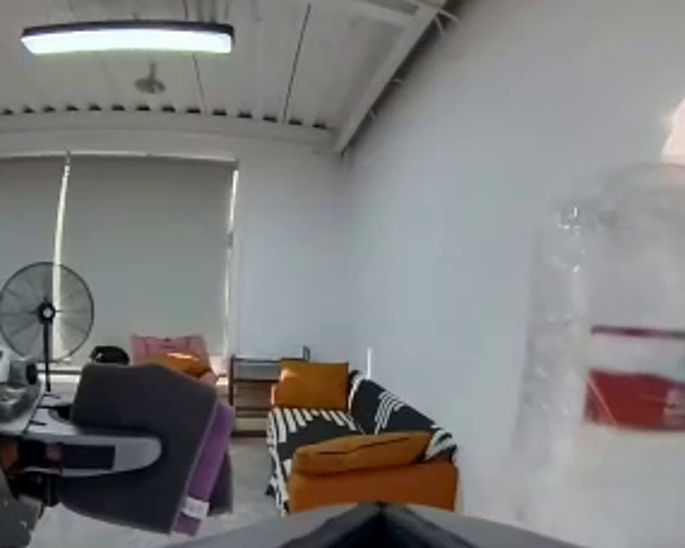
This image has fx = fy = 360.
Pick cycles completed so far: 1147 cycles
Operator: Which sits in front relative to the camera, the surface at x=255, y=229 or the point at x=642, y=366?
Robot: The point at x=642, y=366 is closer to the camera.
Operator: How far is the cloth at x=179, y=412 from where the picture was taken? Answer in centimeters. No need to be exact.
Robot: Depth: 27 cm.
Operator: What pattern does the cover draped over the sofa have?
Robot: The cover has a black and white pattern with stripes.
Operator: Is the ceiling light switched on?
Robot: Yes, it is on.
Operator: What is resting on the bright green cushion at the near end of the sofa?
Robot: The cushion at the near end of the sofa is orange, not green, and nothing is resting on it.
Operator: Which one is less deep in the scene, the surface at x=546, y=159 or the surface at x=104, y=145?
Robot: The surface at x=546, y=159 is nearer the lens.
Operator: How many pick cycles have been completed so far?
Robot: So far, 1147 cycles have been completed.
